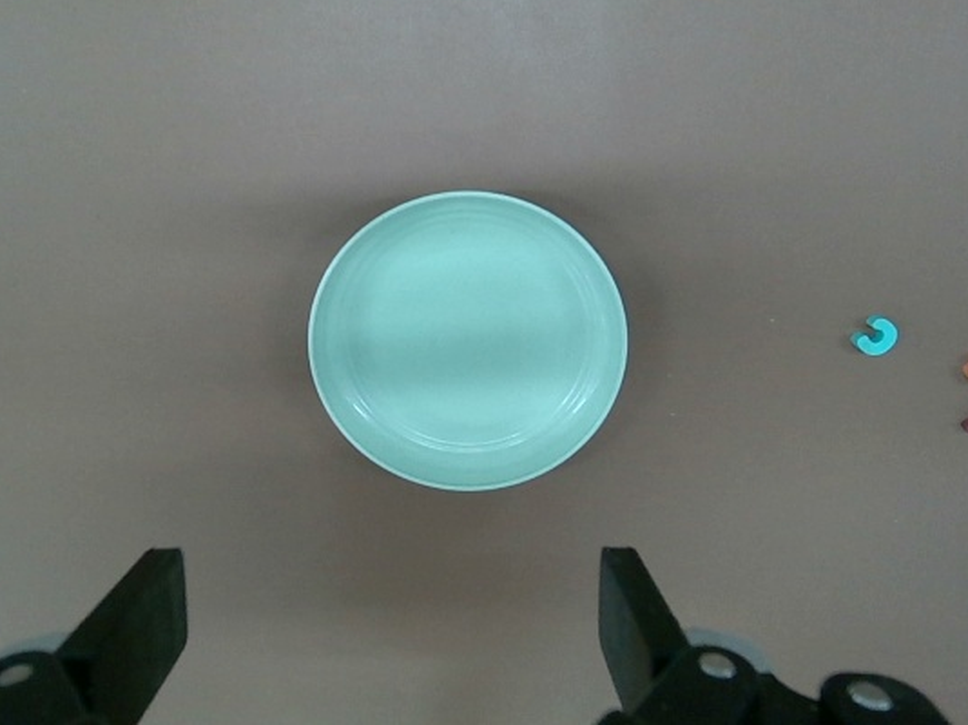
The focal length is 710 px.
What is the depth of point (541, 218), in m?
0.416
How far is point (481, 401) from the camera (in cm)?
46.8
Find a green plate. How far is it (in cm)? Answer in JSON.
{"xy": [466, 327], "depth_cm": 45.3}
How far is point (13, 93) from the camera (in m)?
0.426
